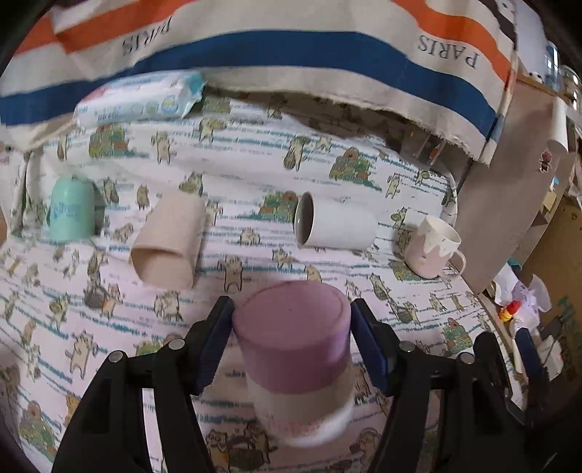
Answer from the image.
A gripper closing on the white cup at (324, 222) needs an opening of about 68 mm.
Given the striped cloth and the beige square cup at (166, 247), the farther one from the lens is the striped cloth.
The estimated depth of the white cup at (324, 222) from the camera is 294 mm.
